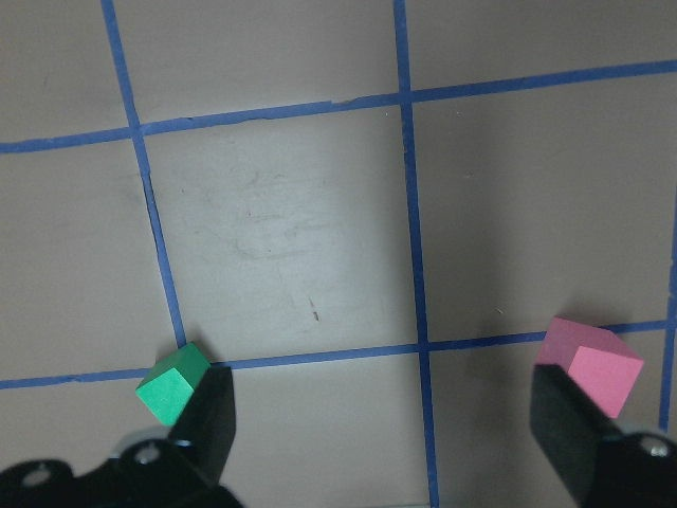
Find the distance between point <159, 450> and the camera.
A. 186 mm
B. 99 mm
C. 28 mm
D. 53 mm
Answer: B
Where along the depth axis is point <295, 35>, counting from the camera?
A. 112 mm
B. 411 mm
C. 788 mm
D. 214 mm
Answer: B
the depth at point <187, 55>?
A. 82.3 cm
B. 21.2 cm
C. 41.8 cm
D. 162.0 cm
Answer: C
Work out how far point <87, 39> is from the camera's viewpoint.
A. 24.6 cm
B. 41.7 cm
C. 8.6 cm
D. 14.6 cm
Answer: B
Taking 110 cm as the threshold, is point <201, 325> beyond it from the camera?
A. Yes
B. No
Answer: B
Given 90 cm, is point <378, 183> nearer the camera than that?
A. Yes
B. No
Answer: A
